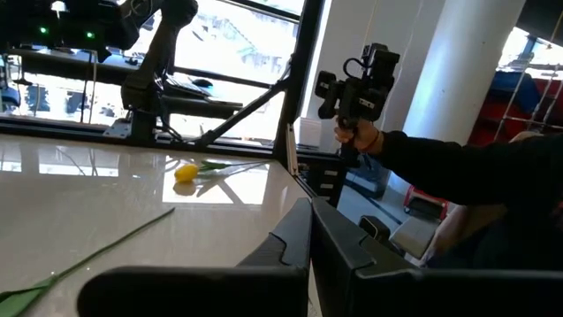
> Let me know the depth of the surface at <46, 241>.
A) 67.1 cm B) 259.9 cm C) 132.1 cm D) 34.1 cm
D) 34.1 cm
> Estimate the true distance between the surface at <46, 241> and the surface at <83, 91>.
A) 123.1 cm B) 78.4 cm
B) 78.4 cm
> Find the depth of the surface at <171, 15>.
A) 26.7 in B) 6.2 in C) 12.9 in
A) 26.7 in
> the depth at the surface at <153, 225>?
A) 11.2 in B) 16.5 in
B) 16.5 in
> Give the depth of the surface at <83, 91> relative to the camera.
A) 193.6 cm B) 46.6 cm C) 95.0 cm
C) 95.0 cm
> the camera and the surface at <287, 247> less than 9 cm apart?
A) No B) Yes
B) Yes
